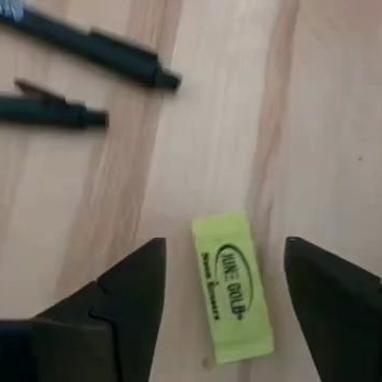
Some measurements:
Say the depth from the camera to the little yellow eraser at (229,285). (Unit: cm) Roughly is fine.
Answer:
About 12 cm from the camera.
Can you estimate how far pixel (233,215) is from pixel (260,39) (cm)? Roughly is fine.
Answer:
About 7 cm.
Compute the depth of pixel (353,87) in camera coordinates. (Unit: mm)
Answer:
About 133 mm from the camera.
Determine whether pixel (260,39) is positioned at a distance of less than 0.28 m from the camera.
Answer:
yes
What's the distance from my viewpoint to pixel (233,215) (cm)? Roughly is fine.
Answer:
12 cm from the camera.
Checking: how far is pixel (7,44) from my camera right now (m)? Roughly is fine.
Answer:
Somewhere near 0.13 m.
